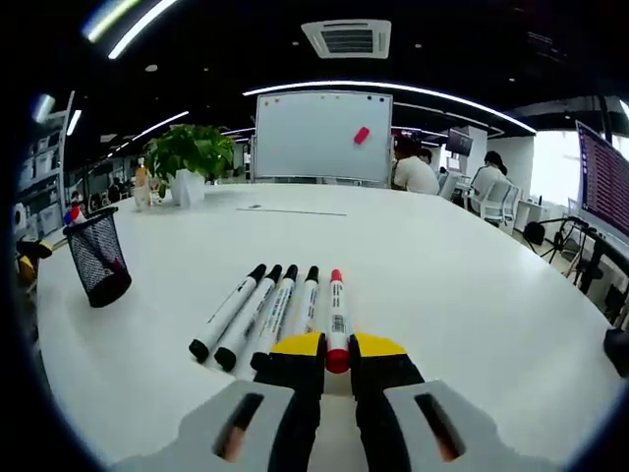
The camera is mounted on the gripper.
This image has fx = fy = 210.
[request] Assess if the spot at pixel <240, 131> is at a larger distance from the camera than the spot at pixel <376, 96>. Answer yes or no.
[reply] yes
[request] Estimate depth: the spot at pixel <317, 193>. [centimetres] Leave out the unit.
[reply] 78.8
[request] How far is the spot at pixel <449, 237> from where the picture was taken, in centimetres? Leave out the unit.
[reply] 36.3
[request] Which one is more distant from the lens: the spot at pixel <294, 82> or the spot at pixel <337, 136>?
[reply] spot at pixel <294, 82>
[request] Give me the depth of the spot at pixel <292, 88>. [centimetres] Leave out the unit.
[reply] 333.6
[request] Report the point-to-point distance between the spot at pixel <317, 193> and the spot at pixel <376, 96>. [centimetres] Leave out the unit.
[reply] 83.1
